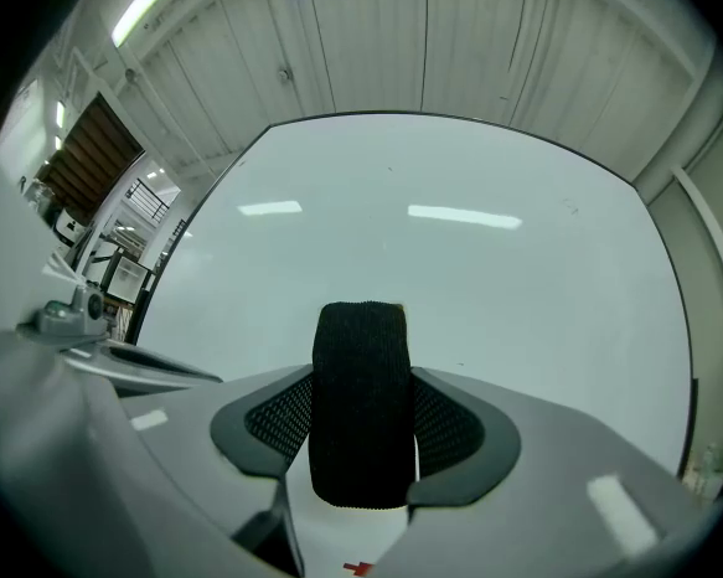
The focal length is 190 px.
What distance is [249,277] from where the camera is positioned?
224mm

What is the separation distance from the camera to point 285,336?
0.193 metres

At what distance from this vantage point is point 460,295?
179 mm

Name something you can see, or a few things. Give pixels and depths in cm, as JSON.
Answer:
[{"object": "whiteboard", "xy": [490, 304], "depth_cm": 17.1}, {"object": "eraser", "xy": [360, 403], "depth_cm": 8.6}]

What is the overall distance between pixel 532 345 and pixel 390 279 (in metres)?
0.170

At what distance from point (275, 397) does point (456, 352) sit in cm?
16.1

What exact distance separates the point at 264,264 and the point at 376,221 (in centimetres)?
15.3

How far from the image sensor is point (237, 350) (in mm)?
194

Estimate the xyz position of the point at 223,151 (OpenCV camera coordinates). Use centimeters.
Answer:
(-165.6, -161.1, 162.5)

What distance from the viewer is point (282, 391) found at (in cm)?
6.7

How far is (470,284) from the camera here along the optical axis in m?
0.181

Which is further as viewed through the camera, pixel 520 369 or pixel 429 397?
pixel 520 369

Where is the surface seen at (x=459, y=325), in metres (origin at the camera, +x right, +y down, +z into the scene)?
(0.097, 0.037, 0.171)

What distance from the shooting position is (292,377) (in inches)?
3.15

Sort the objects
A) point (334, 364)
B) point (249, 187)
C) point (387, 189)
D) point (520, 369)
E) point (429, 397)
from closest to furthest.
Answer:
point (429, 397), point (334, 364), point (520, 369), point (387, 189), point (249, 187)

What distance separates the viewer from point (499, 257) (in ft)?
0.605

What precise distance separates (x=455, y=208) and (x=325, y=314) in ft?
0.699

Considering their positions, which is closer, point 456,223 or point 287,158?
point 456,223
